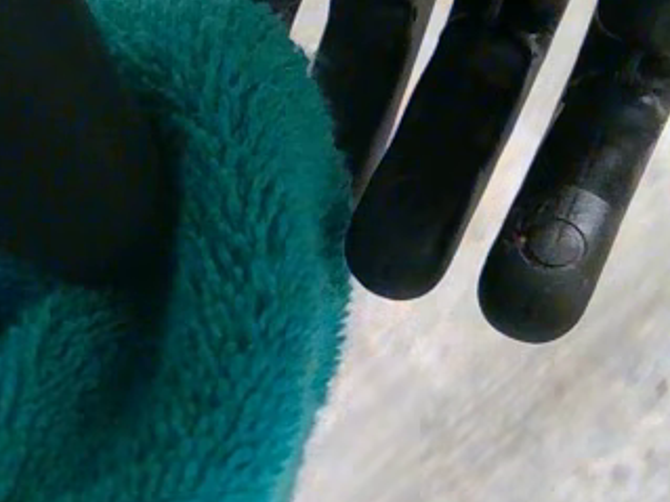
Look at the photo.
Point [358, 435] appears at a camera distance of 77.5 centimetres.
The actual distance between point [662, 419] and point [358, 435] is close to 26.4 centimetres.
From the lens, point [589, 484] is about 68.3 centimetres away.
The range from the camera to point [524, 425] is 71.9 centimetres.
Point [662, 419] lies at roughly 67.9 centimetres from the camera.
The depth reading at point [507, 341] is 75.1 centimetres.
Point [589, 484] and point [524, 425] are 7.1 centimetres apart.
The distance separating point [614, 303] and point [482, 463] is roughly 17.8 centimetres.
